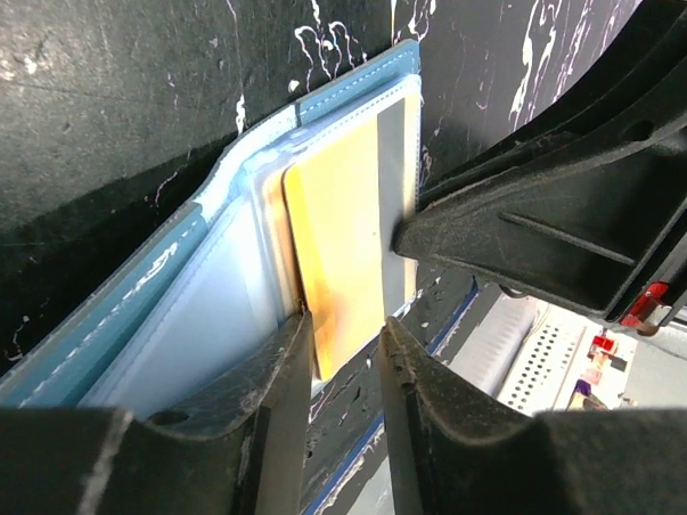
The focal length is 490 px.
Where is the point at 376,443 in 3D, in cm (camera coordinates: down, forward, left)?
(10.9, 28.7, -2.0)

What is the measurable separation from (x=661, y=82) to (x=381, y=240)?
0.098 metres

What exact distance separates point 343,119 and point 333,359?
0.257 feet

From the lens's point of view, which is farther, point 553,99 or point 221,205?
point 553,99

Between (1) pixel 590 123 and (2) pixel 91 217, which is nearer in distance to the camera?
(2) pixel 91 217

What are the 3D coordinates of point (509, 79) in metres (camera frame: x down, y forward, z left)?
(-0.094, 0.258, -0.088)

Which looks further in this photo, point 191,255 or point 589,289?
point 589,289

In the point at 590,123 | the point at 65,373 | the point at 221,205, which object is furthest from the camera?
the point at 590,123

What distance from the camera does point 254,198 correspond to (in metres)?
0.110

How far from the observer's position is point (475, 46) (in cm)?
20.4

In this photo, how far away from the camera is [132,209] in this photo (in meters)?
0.093

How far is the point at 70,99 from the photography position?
3.01 inches

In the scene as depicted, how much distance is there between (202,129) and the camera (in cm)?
10.0

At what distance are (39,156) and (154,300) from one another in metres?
0.033

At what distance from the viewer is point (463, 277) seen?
1.091ft

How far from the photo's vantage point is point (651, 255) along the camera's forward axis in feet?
0.532

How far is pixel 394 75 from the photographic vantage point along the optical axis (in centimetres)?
14.8

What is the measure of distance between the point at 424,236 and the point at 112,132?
104mm

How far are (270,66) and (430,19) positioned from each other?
3.08 inches

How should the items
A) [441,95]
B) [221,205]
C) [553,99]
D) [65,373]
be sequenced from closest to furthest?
1. [65,373]
2. [221,205]
3. [441,95]
4. [553,99]

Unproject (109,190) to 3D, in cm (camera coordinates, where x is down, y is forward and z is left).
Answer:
(-1.2, 8.8, 4.1)

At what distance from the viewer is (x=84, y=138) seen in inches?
3.18

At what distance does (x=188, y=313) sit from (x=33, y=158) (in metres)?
0.042
